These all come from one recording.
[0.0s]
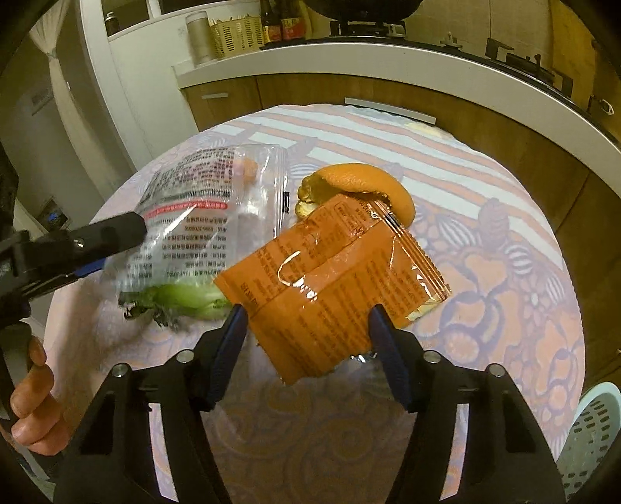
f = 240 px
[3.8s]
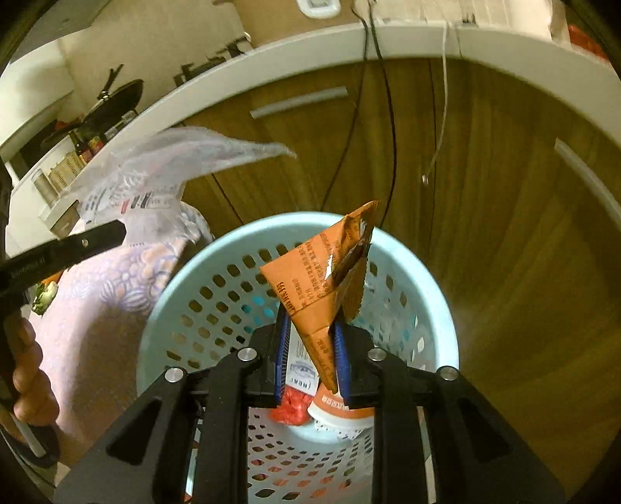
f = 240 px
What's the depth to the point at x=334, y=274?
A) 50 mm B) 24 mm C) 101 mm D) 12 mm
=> C
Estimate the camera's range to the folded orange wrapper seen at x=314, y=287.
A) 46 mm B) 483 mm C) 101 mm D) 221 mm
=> C
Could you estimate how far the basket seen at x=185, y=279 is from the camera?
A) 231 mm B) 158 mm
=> A
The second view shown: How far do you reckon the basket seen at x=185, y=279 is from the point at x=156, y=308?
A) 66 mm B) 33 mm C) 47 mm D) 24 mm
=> C
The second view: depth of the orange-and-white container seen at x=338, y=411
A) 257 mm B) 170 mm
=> A
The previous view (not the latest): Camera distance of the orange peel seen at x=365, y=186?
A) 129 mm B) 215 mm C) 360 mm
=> A
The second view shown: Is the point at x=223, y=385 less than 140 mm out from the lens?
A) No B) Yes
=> B
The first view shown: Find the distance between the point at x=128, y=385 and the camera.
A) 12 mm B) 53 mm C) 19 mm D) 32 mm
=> B
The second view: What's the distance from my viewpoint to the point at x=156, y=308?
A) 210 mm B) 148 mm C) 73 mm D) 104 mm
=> A
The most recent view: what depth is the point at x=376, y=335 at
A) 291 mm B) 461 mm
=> A
